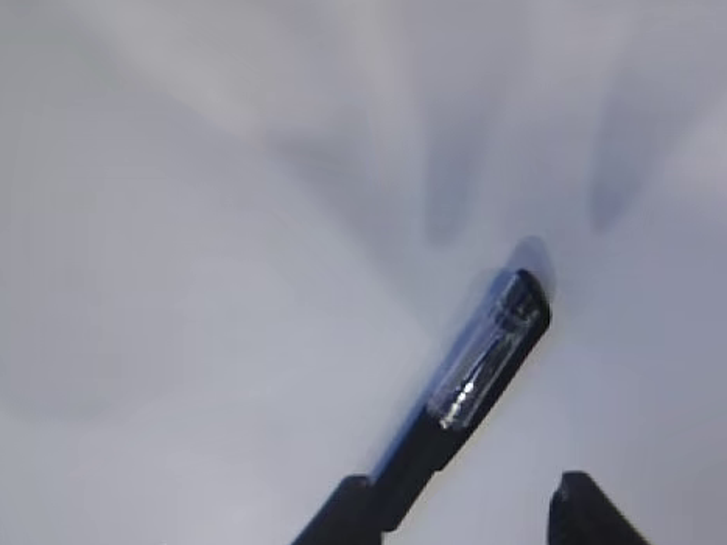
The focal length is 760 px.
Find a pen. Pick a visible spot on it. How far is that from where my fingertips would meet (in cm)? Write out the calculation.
Where the fingertips would meet: pixel (461, 496), depth ≈ 12.1 cm
Pen: pixel (512, 319), depth ≈ 15.9 cm
Forward = object depth - fingertip depth = 15.9 - 12.1 = 3.8 cm
Right of the fingertips ≈ 1.0 cm
Down from the fingertips ≈ -2.9 cm
Total distance = √(forward² + right² + down²) = √(3.8² + 1.0² + (-2.9)²) = 4.9 cm
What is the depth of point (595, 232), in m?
0.16
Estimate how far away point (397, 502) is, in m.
0.17
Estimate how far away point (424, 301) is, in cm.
16.3
